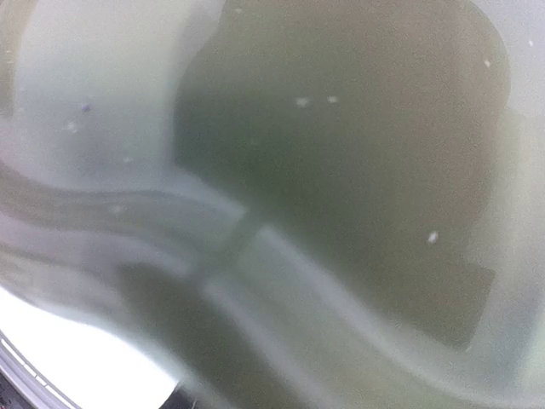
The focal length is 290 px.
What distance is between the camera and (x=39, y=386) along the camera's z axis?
19.0cm
